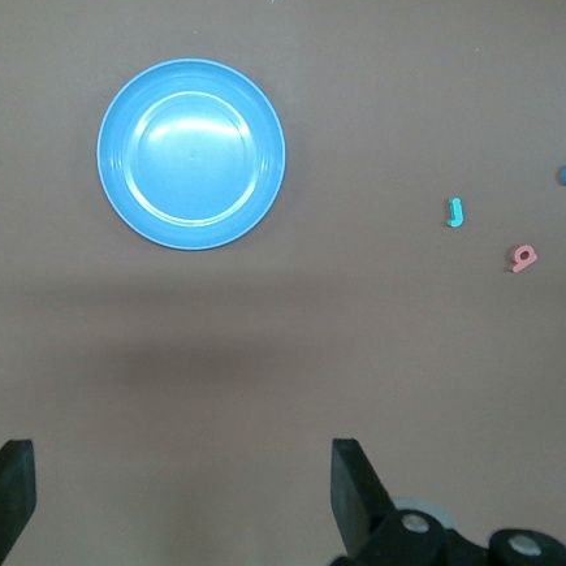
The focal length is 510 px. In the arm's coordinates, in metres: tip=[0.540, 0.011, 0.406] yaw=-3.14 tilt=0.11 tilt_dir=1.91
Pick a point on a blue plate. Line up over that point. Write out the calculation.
Blue plate: at (190, 148)
Spot straight below the gripper: (192, 247)
Error right in the image ≈ 0.000 m
Error up in the image ≈ 0.105 m
Image right, in the arm's axes = (cos(yaw), sin(yaw)) = (cos(-3.14), sin(-3.14)) = (-1.000, -0.002)
Image up, in the arm's axes = (-sin(yaw), cos(yaw)) = (0.002, -1.000)
Move = error right × image right + error up × image up = 0.000 × (-1.000, -0.002) + 0.105 × (0.002, -1.000) = (0.000, -0.105) m
New position = tip + move = (0.540, 0.011) + (0.000, -0.105) = (0.540, -0.094) m
Distance to move = √(0.000² + (-0.105)²) = 0.105 m
Lined up to begin with (within 0.02 m)? 0.105 ≥ 0.02, so no
